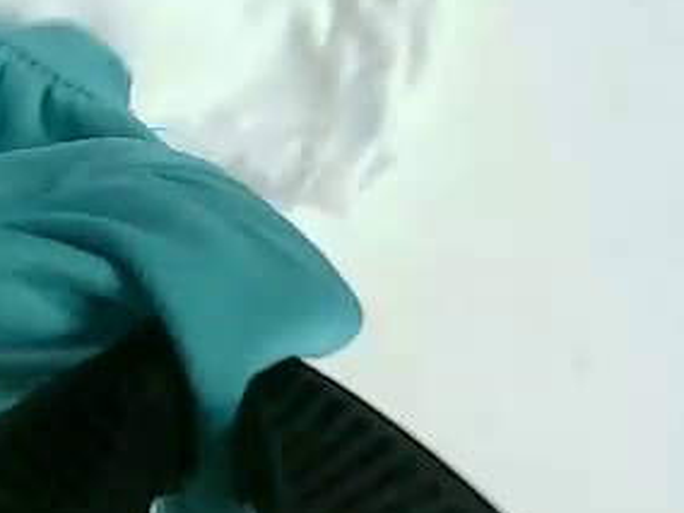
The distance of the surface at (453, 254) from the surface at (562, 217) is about 1.7 in.
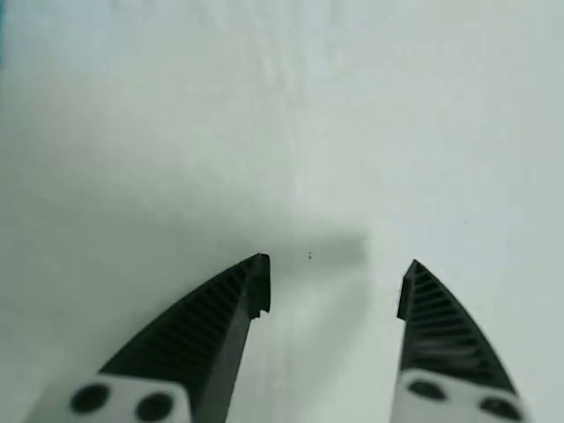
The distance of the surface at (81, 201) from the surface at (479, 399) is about 4.5 in.
